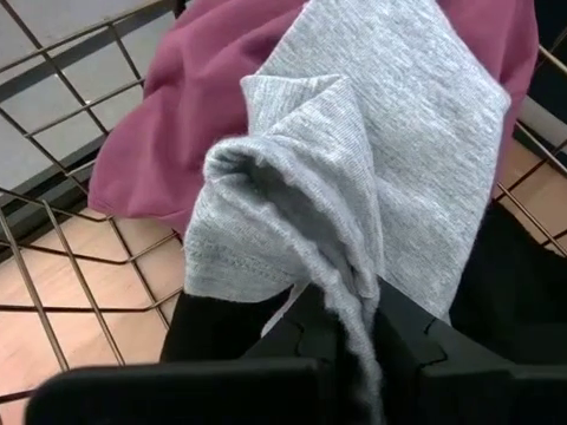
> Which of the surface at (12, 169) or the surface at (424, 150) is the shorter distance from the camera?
The surface at (424, 150).
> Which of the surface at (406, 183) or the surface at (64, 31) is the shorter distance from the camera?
The surface at (406, 183).
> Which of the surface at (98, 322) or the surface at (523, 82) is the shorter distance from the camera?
The surface at (523, 82).
